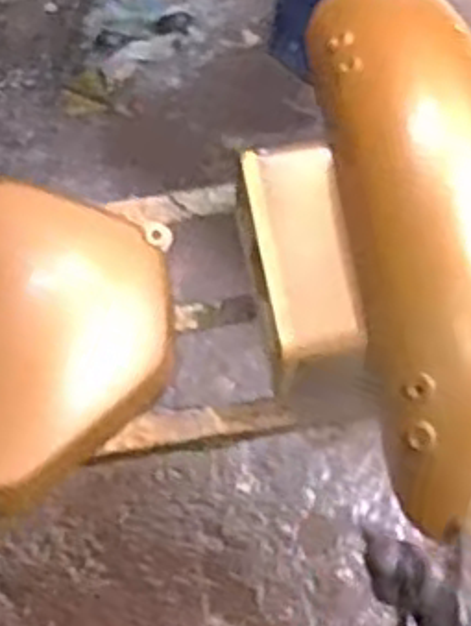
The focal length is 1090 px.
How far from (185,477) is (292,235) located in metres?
0.638

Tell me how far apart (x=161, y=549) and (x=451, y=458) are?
67.5 centimetres

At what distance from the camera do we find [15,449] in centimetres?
78.2

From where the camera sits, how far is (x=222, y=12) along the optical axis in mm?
1545

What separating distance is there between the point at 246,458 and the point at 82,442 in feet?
1.863

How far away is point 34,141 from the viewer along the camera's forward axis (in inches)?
60.98

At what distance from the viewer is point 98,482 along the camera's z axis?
1330mm

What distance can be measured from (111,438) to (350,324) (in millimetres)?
193

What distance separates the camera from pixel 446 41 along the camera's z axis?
0.785 metres

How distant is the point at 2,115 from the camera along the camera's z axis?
1537mm

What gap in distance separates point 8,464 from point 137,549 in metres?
0.565

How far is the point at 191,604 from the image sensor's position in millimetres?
1300

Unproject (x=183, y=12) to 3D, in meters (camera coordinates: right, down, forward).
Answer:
(-0.075, -0.435, 1.548)

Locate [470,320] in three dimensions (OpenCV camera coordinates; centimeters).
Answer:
(15.1, 0.4, 71.2)

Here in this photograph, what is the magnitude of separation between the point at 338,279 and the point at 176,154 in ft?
2.904

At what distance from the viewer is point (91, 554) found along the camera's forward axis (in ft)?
4.301

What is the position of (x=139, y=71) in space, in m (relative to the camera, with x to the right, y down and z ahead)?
(-0.139, -0.350, 1.554)

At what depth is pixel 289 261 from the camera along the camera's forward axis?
0.738 meters
